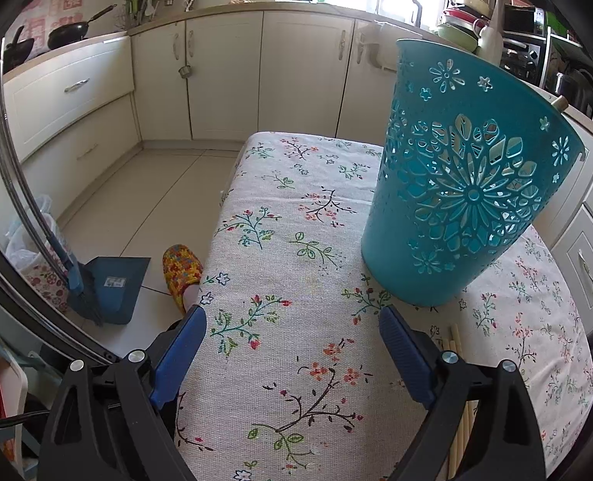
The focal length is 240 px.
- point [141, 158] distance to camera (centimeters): 108.2
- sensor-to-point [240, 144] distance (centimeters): 110.7
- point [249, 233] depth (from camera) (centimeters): 18.4
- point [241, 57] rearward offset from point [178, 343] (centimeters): 69.7
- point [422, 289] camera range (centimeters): 14.4
